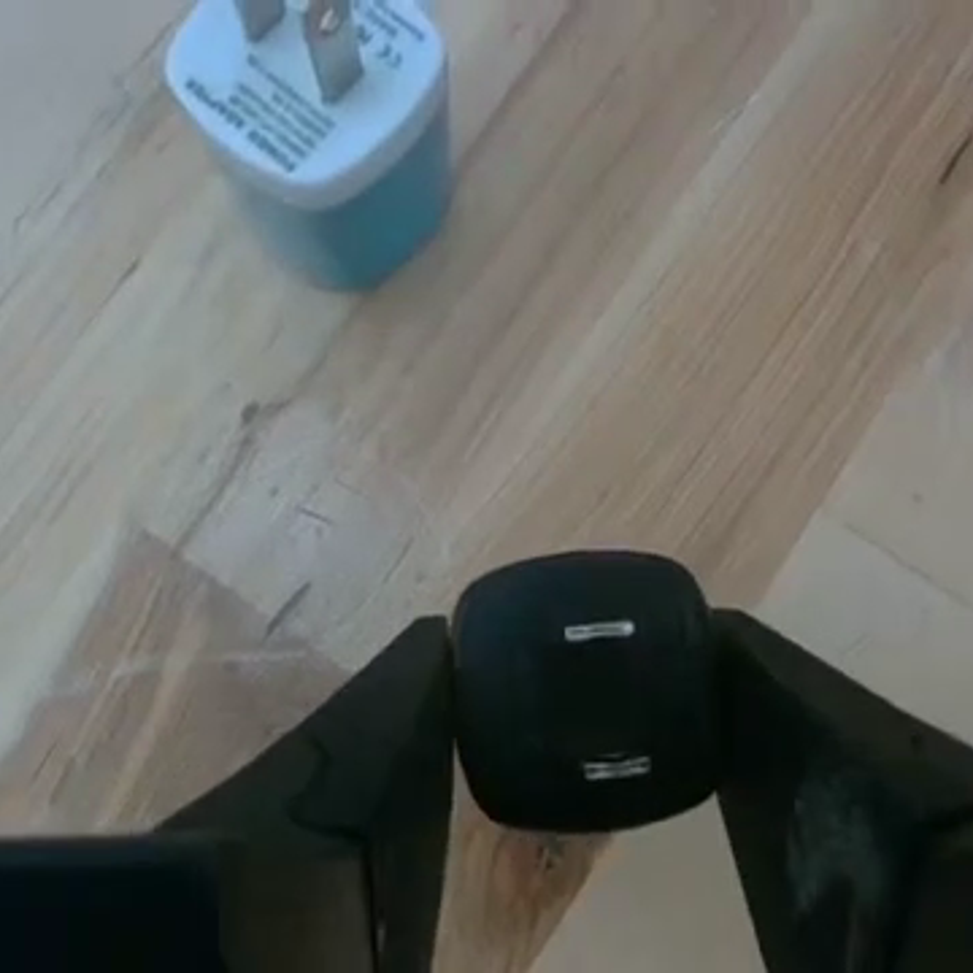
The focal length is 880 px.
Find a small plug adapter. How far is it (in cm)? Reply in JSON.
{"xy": [304, 82], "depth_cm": 10.6}
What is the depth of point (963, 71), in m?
0.145
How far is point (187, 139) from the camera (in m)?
0.142
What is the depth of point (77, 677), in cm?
12.8
